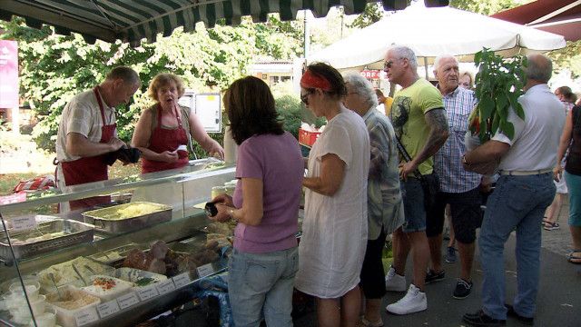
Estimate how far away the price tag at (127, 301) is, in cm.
215.2
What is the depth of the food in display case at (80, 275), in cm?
220.6
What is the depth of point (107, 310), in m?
2.064
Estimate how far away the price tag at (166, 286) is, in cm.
232.4
